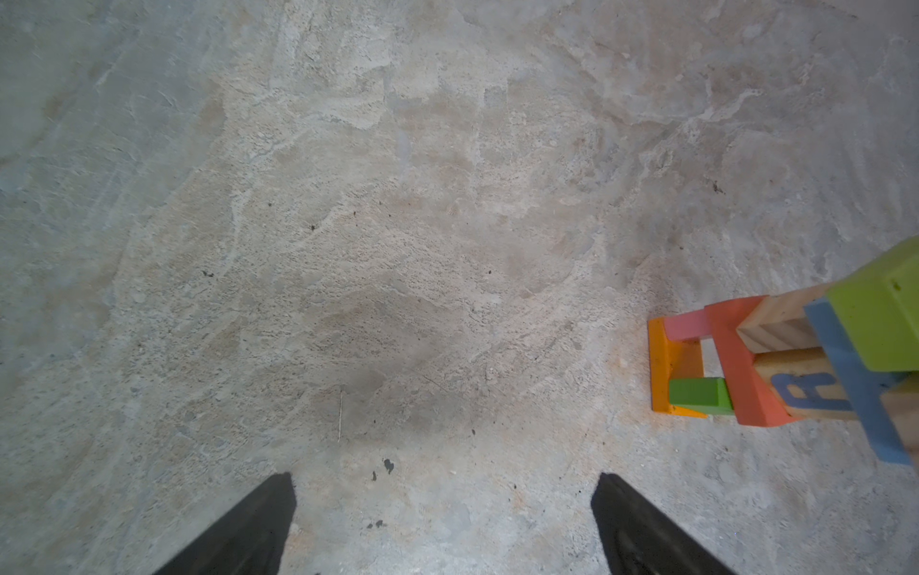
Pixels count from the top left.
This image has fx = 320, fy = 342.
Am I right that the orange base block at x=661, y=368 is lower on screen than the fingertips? No.
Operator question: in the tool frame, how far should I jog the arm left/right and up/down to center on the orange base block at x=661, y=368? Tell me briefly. The gripper should go 14.3 centimetres right and 4.0 centimetres down.
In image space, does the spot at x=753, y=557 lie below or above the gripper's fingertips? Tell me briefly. The spot at x=753, y=557 appears below the gripper's fingertips in the image.
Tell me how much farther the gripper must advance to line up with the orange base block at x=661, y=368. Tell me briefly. The orange base block at x=661, y=368: 10.6 centimetres.
